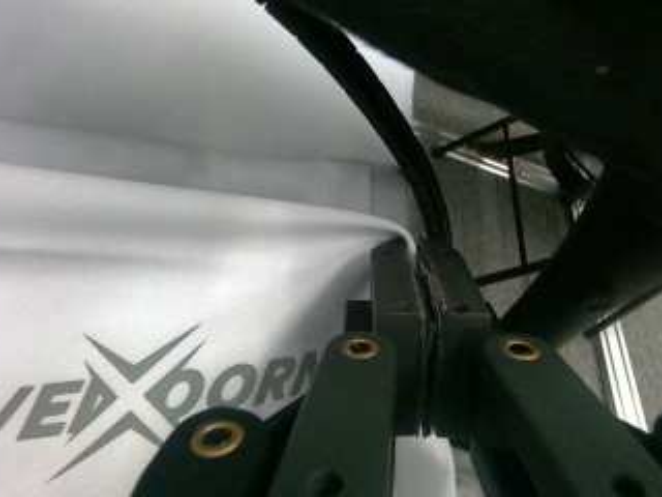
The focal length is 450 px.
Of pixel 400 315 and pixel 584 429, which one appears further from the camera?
pixel 400 315

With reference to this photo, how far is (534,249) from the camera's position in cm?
113.6

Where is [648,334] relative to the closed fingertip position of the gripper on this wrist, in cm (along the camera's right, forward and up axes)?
(78.9, 95.5, -21.2)

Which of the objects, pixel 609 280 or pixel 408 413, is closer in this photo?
pixel 408 413

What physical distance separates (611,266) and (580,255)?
0.020 metres

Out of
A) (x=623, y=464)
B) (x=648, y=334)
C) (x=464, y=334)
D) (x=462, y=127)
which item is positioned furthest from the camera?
(x=462, y=127)

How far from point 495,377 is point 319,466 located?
0.030 meters

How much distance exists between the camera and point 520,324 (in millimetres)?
343

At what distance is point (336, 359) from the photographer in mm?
70

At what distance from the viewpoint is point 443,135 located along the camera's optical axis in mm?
1253

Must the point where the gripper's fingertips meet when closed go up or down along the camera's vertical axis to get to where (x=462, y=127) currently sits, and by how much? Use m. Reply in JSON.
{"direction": "up", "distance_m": 0.365}

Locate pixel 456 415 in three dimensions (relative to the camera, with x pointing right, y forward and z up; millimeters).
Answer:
(23, 81, -31)

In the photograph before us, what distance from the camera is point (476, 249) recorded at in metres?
1.063

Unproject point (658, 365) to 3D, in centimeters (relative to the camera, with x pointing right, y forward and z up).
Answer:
(80.7, 102.8, -28.9)

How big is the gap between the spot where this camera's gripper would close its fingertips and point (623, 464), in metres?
0.068

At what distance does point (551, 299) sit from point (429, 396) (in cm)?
26.3

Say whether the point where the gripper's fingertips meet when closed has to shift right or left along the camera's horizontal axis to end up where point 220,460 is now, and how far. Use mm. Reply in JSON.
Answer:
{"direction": "left", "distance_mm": 33}

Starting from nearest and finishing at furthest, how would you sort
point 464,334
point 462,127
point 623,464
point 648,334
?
1. point 623,464
2. point 464,334
3. point 648,334
4. point 462,127

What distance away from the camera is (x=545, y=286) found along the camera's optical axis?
311 mm

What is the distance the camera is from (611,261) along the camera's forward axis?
0.253 meters

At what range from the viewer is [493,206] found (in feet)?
3.799

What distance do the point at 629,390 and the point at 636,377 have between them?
2.44 inches

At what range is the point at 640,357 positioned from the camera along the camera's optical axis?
1.020 m

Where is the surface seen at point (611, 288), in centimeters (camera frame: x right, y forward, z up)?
(17.7, 26.7, -2.5)

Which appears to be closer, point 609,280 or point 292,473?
point 292,473

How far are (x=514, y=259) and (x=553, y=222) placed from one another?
9.48 inches
